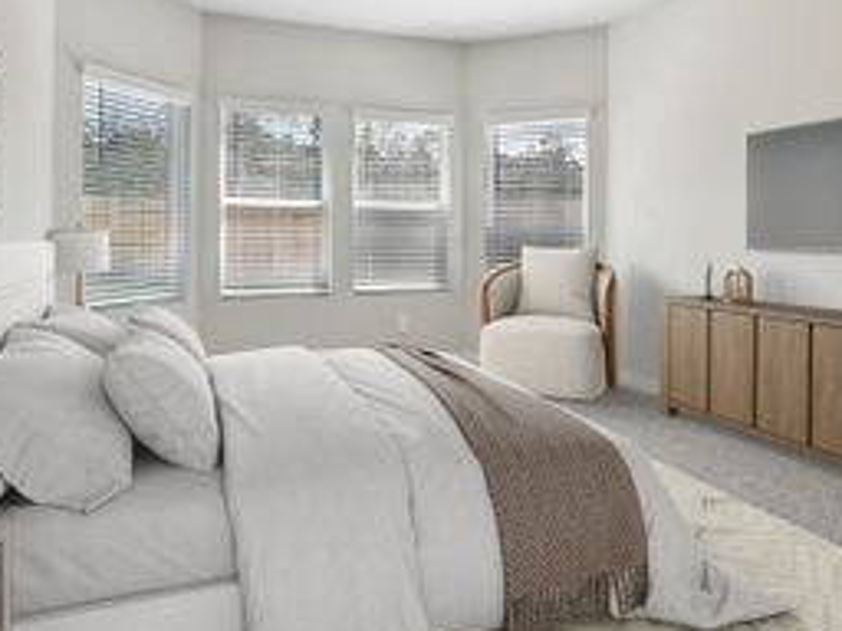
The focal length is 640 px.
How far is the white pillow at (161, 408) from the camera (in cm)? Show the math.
Edge pixels: (127, 337), (215, 468)
Physical span ≈ 40.0 cm
Span in pixels = √((215 − 127)² + (468 − 337)²) = 158 px
Distance from the camera = focal length × physical span ÷ span in pixels = 640 × 40.0 ÷ 158 = 162.0 cm
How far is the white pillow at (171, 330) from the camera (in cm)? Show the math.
Edge pixels: (126, 315), (207, 351)
Physical span ≈ 34.8 cm
Span in pixels = √((207 − 126)² + (351 − 315)²) = 89 px
Distance from the camera = focal length × physical span ÷ span in pixels = 640 × 34.8 ÷ 89 = 250.2 cm
